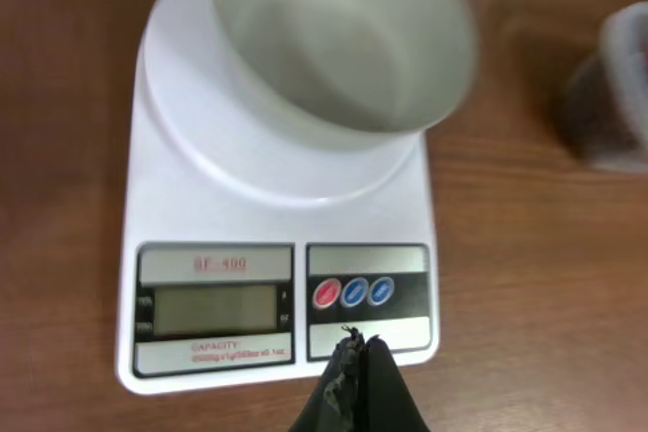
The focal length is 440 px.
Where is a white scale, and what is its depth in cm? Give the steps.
Position in the image: (279, 232)
Opposite edges: (128, 181), (428, 181)
Apparent span = 428 - 128 = 300 px
True span ≈ 15.1 cm
Distance = focal length · true span / apparent span = 440 · 15.1 / 300 = 22.1 cm
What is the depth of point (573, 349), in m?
0.284
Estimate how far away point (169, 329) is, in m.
0.184
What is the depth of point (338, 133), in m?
0.163
